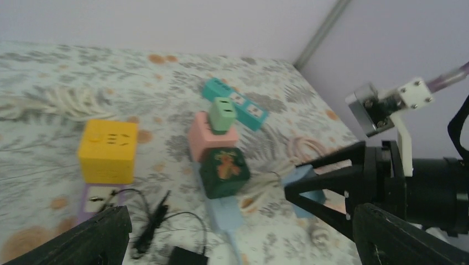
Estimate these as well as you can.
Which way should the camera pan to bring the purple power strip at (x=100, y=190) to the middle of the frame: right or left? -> Left
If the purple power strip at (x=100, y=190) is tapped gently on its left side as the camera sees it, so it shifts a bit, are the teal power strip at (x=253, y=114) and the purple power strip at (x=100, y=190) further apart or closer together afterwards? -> Closer together
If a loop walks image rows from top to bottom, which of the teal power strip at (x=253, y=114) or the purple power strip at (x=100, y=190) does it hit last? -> The purple power strip
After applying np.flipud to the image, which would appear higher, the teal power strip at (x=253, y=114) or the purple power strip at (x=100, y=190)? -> The purple power strip
